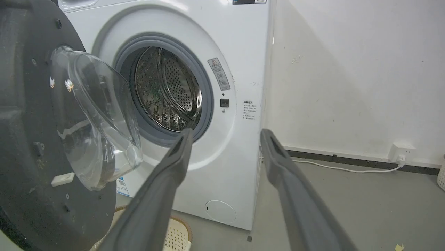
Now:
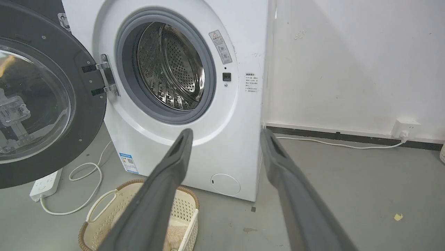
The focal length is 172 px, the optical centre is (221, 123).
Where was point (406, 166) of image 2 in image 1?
[405, 192]
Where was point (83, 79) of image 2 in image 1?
hidden
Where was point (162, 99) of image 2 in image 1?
[158, 118]
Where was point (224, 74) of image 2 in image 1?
[221, 100]
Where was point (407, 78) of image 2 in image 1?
[402, 103]
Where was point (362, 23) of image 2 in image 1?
[356, 50]
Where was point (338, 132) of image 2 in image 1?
[335, 155]
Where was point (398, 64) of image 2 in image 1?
[393, 90]
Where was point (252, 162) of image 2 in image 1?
[249, 189]
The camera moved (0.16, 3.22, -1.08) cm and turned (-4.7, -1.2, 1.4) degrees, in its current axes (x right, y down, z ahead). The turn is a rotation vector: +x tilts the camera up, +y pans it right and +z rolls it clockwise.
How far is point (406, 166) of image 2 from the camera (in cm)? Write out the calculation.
Match in image 1: (405, 192)
Lens distortion: too large to triangulate
Estimated depth ≈ 74.8 cm
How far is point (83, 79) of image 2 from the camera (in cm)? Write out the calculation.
Match in image 1: hidden, so can't triangulate
Estimated depth ≈ 50.6 cm
